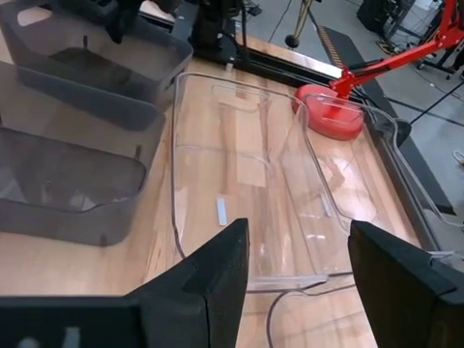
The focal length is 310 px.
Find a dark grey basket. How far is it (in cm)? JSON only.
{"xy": [59, 162], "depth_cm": 34.0}
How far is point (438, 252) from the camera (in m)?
0.455
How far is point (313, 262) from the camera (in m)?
0.384
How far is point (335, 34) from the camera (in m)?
3.838
